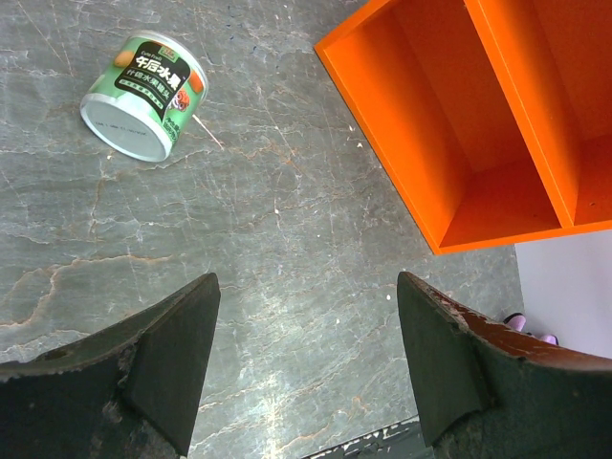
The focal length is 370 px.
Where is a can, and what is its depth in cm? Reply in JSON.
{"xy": [141, 102], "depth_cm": 24.1}
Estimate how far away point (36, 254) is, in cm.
24.2
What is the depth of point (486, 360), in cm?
7.0
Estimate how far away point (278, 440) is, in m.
0.34
